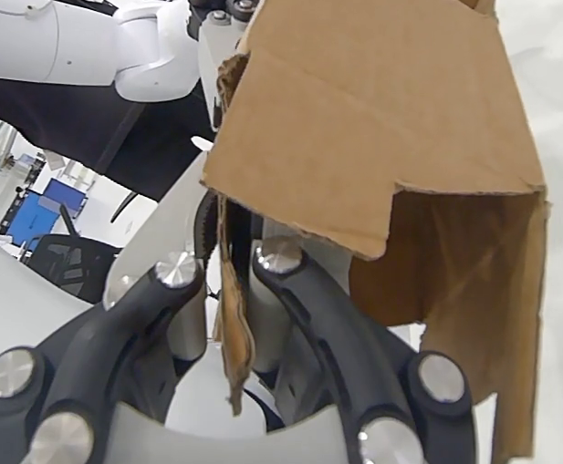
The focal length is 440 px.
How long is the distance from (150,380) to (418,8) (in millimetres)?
110

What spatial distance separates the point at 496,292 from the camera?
0.121 meters

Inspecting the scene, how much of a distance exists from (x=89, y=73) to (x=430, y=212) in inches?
16.48

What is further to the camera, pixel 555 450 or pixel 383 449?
pixel 555 450

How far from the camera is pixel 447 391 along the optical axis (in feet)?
0.239

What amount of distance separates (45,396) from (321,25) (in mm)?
93

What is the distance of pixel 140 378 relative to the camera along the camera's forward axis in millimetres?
79

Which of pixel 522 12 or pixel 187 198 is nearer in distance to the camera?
pixel 187 198

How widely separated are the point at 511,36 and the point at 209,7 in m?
0.379

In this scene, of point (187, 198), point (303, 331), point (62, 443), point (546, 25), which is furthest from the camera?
point (546, 25)

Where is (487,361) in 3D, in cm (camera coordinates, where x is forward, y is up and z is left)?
(12.2, -3.3, -5.3)

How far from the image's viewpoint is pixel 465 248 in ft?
0.440

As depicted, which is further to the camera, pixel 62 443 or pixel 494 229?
pixel 494 229

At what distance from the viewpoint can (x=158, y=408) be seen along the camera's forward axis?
0.087 metres

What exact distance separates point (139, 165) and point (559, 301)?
29.20 inches

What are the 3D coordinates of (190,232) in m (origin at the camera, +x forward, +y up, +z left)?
(0.095, 0.000, 0.020)

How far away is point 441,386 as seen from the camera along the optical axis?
7.3 cm

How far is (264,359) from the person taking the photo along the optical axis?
96 mm

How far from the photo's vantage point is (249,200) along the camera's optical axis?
0.263 ft

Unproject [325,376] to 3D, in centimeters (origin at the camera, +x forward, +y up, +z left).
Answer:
(7.5, -2.3, -0.7)

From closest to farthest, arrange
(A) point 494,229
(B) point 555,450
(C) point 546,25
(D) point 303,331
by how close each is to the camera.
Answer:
(D) point 303,331 < (A) point 494,229 < (B) point 555,450 < (C) point 546,25

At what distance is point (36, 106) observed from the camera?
28.51 inches
